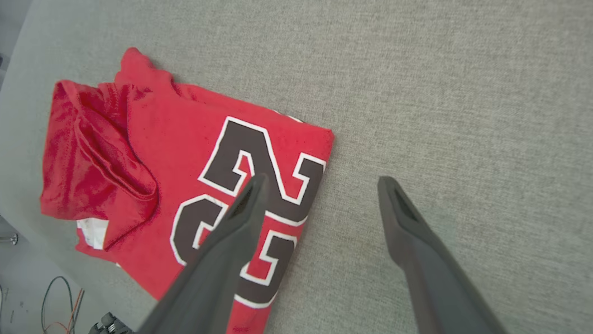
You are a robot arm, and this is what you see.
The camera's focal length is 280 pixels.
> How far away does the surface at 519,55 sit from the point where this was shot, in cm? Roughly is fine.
~13 cm
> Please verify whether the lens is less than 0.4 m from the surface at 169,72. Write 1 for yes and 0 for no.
1
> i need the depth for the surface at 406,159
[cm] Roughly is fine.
~15 cm
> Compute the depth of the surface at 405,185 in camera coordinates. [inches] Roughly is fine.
~6 in
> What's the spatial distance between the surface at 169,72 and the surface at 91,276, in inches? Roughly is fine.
~9 in
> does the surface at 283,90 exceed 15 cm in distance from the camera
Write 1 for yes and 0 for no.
1
